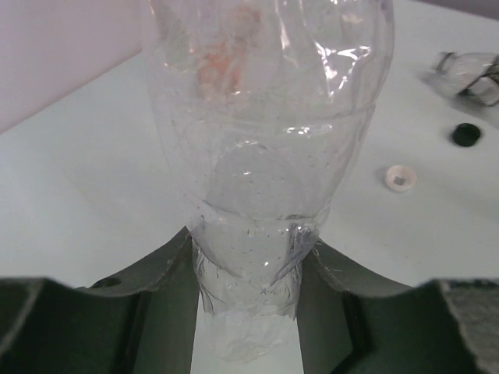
If the small white cap at (401,178) were pushed directly toward the centre of the photo, which way would it move in the image, right or left?
=> left
Is the strip of image to the left of the bottle at (470,74) narrower than the strip to its right?
=> no
